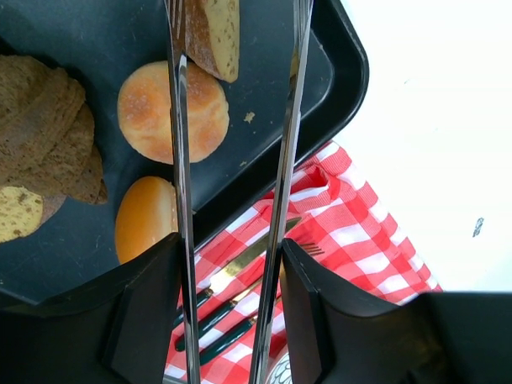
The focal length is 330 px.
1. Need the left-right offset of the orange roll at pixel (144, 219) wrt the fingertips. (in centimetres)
Maybe 6 centimetres to the left.
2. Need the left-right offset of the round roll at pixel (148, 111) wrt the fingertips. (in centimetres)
Maybe 5 centimetres to the left.
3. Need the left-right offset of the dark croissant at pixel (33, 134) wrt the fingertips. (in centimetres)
Maybe 9 centimetres to the left.
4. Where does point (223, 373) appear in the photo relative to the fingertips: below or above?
In the photo, point (223, 373) is below the fingertips.
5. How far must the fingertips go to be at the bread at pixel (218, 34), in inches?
roughly 4 inches
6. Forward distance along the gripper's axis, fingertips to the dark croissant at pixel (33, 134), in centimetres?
About 4 centimetres along the axis.
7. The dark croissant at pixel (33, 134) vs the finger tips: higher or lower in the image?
The dark croissant at pixel (33, 134) is higher in the image.
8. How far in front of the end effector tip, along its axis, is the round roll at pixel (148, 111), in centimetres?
About 8 centimetres along the axis.
